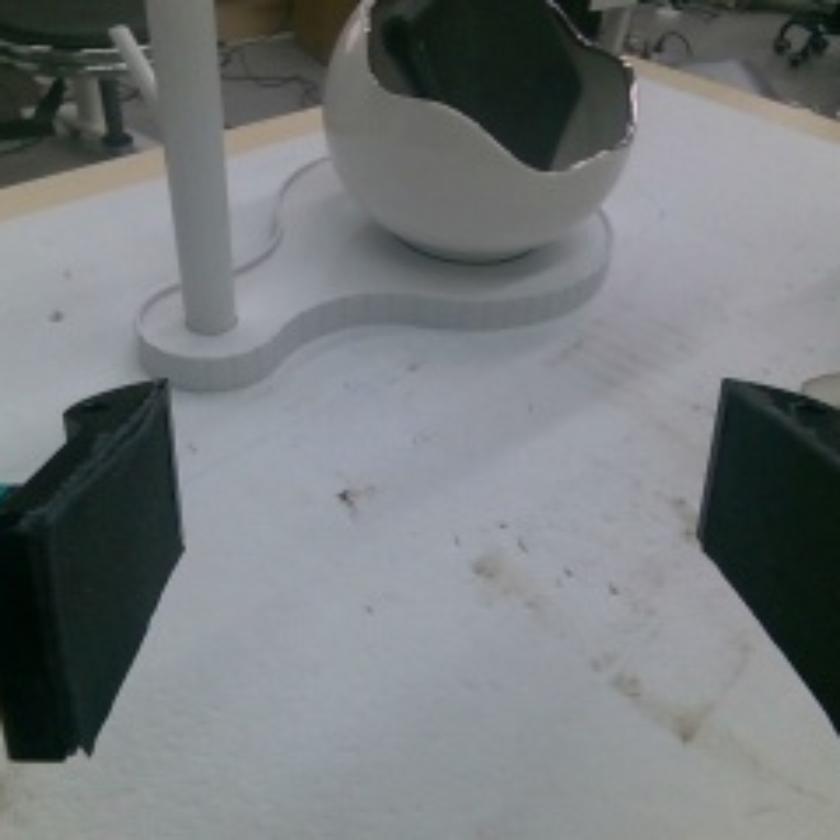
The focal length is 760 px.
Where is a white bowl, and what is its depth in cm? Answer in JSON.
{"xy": [481, 194], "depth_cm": 29.3}
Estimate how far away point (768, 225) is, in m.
0.43
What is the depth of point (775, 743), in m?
0.20
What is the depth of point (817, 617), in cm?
8.3
